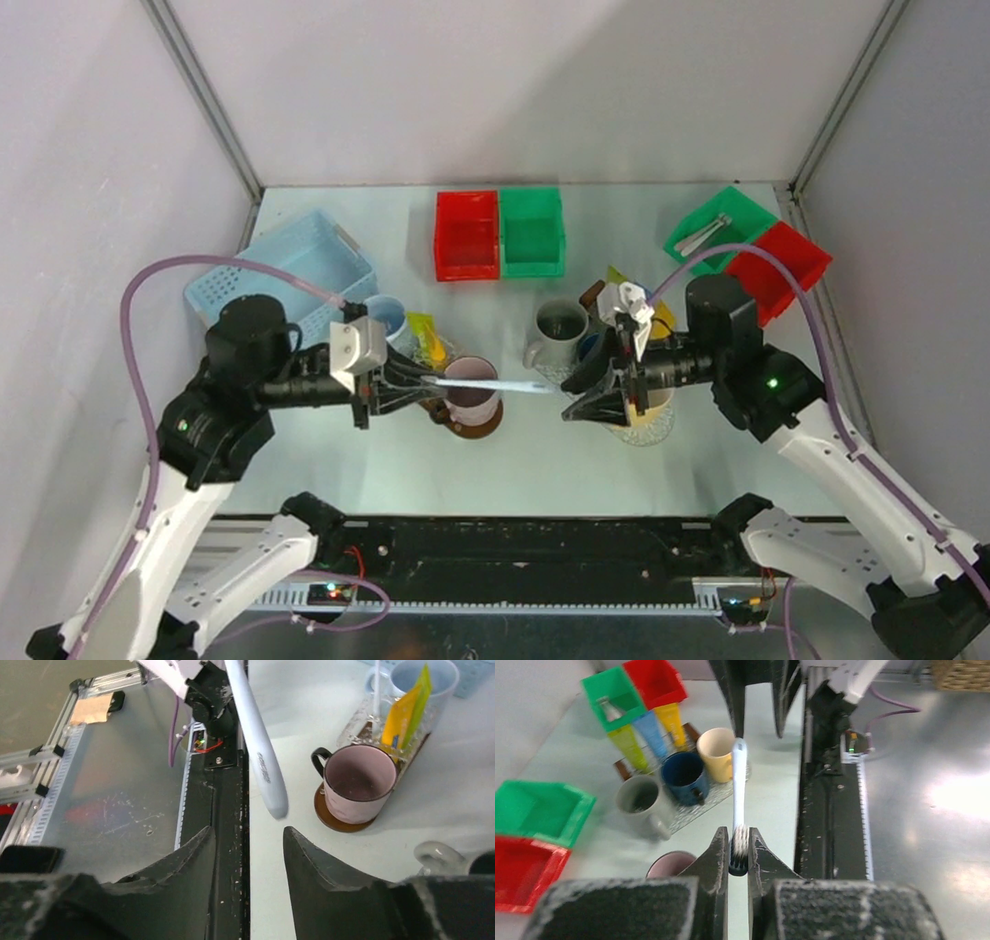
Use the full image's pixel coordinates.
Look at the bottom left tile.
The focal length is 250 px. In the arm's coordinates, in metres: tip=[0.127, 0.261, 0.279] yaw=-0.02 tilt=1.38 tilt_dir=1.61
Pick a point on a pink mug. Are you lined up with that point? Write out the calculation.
Pink mug: at (357, 779)
Spot straight below the gripper: (297, 893)
Gap right in the image ~ 0.110 m
Gap up in the image ~ 0.156 m
Image right, in the arm's axes = (cos(yaw), sin(yaw)) = (cos(-0.02), sin(-0.02)) = (1.000, -0.020)
Image up, in the arm's axes = (-sin(yaw), cos(yaw)) = (0.020, 1.000)
Move = gap right * image right + gap up * image up = 0.110 * (1.000, -0.020) + 0.156 * (0.020, 1.000) = (0.113, 0.154) m
New position = tip + move = (0.127, 0.261) + (0.113, 0.154) = (0.240, 0.415) m
Distance to move = sqrt(0.113**2 + 0.154**2) = 0.191 m
Lined up (within 0.02 m)? 0.191 >= 0.02, so no
